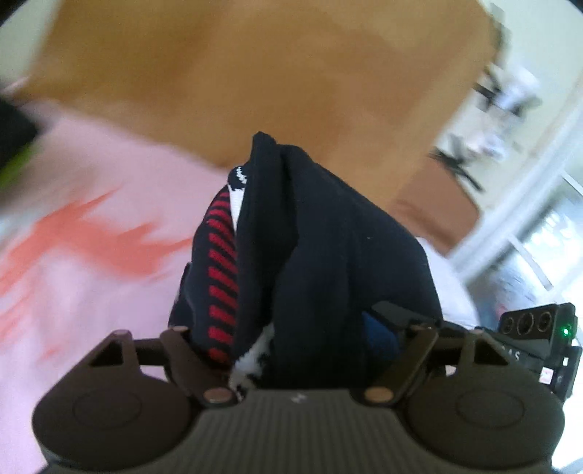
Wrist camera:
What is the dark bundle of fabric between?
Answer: The gripper's two black fingers
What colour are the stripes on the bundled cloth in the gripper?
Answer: Red
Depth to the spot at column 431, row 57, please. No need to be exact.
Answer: 341mm
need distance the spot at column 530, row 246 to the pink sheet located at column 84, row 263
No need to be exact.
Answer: 902mm
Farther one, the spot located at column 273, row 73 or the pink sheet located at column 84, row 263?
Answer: the spot located at column 273, row 73
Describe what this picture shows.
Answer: A black robot gripper holds a bundle of dark cloth with a red-striped part, in front of a blurry background with a pink patterned surface and a large brown area.
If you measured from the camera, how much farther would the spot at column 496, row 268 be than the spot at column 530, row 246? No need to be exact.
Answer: 85mm
